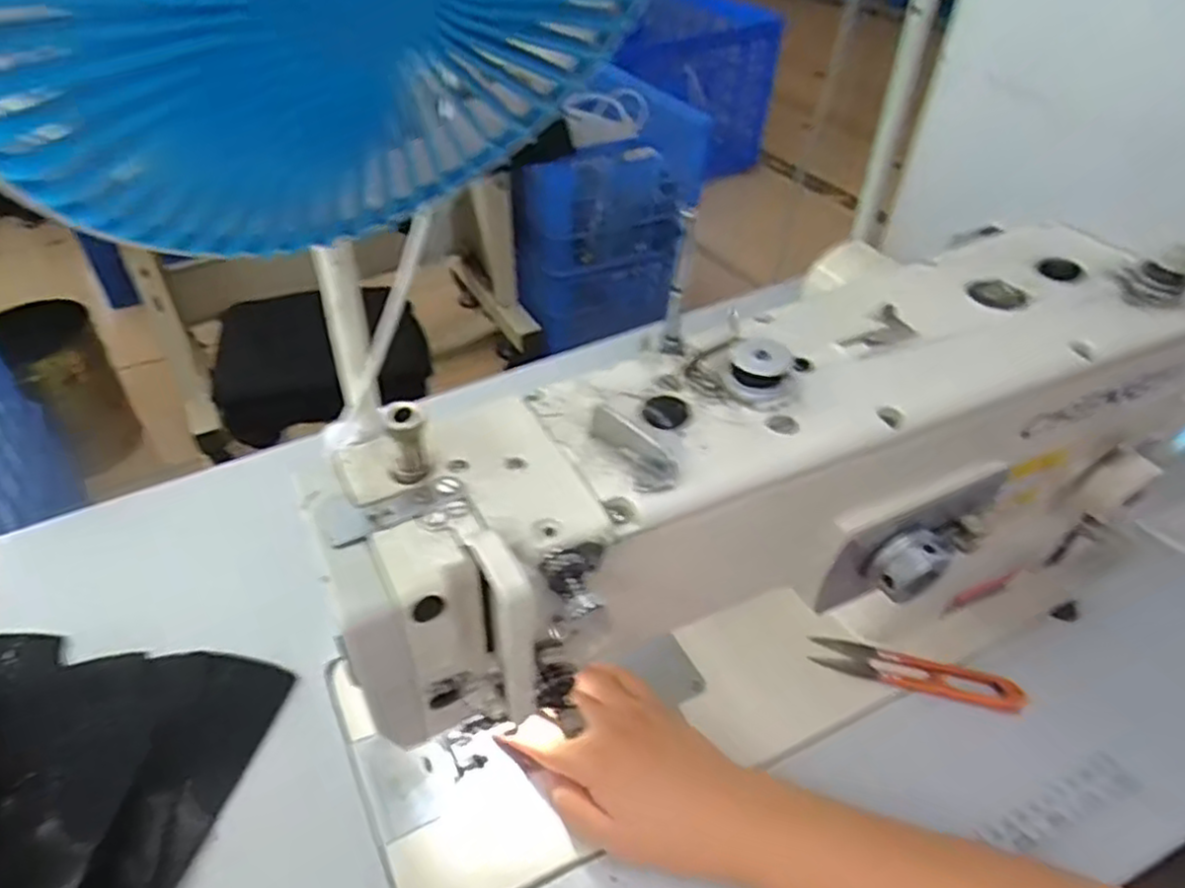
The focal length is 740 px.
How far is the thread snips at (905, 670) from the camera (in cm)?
46.6
